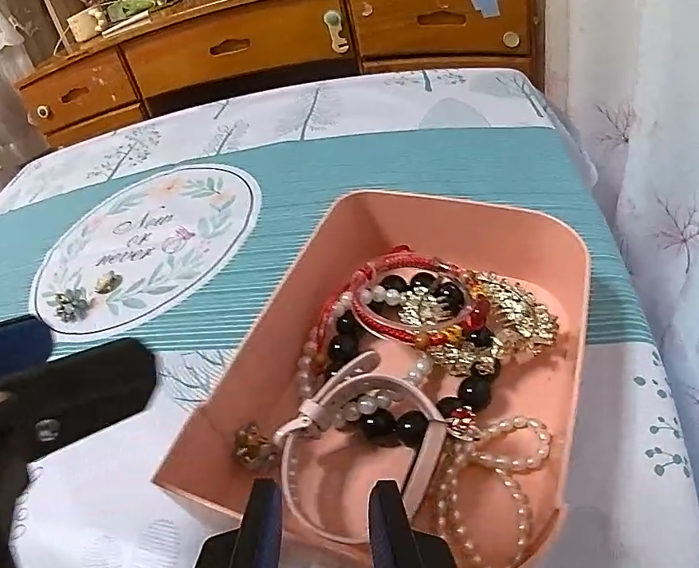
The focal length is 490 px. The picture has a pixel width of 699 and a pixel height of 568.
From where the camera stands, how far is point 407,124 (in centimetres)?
41.1

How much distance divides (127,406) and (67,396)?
0.02 m

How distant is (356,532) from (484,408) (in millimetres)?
76

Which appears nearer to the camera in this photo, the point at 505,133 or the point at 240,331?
the point at 240,331

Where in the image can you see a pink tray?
[573,277]

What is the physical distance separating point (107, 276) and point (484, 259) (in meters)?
0.25

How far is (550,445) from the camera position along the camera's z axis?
183mm

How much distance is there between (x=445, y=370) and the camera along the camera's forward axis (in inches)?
8.33

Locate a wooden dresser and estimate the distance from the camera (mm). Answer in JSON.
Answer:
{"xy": [302, 37], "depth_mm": 884}

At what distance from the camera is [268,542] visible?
87mm

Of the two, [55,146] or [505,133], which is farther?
[55,146]

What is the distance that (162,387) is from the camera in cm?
24.4

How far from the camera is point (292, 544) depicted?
13.5 centimetres

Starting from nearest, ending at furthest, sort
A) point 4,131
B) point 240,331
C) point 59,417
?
point 59,417 < point 240,331 < point 4,131

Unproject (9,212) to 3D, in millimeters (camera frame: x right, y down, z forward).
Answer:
(-404, -107, 485)

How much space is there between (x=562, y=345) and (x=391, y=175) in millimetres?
184

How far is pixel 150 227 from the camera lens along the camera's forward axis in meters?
0.36

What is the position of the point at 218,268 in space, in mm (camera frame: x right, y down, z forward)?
(-83, -11, 308)

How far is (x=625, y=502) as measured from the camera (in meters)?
0.16

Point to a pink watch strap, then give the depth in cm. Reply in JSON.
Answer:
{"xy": [309, 412], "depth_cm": 17.7}
